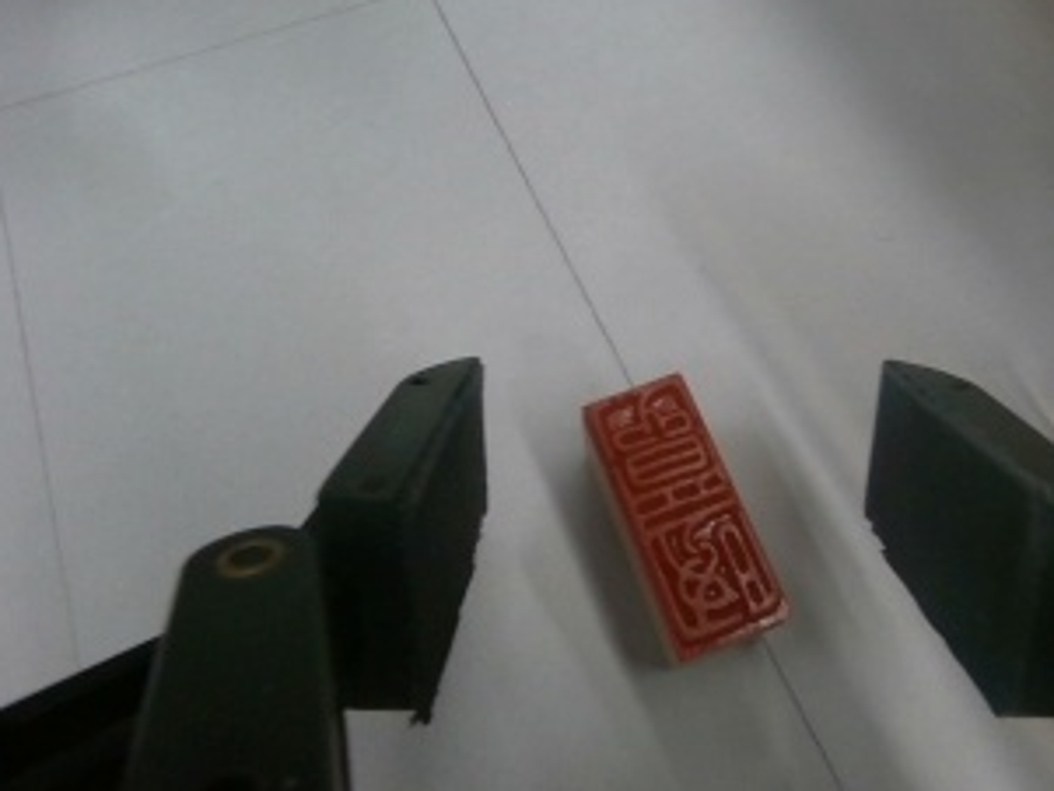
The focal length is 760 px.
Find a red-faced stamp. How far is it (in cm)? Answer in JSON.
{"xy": [681, 516], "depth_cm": 9.8}
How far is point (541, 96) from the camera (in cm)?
15.6
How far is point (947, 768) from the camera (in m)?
0.107
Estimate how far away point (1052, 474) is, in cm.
6.9
